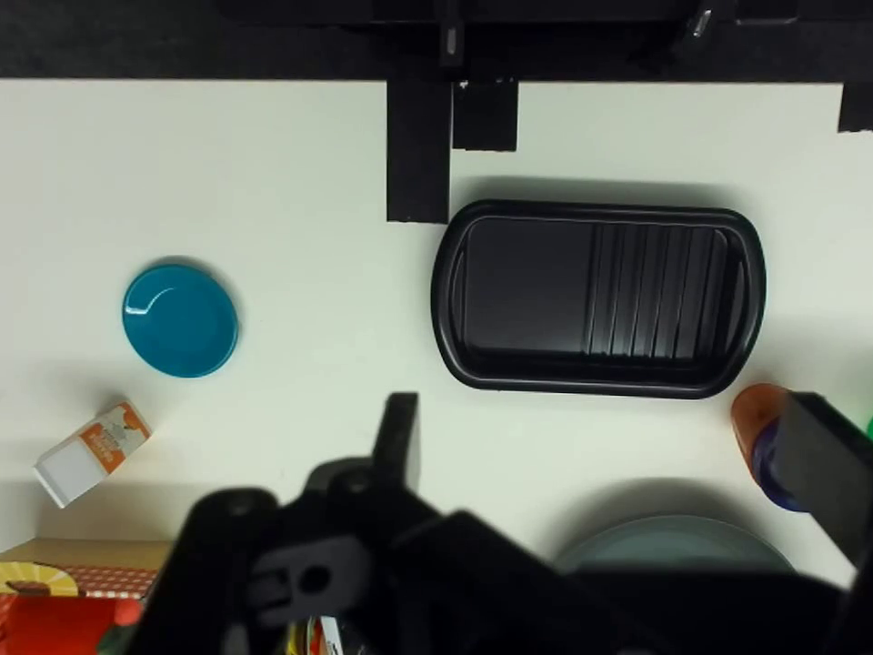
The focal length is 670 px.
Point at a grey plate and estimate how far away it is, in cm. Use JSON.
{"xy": [674, 541], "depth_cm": 60.3}
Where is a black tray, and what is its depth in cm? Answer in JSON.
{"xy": [528, 290], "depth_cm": 54.5}
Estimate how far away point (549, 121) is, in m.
0.509
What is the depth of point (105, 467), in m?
0.544
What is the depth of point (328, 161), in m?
0.527
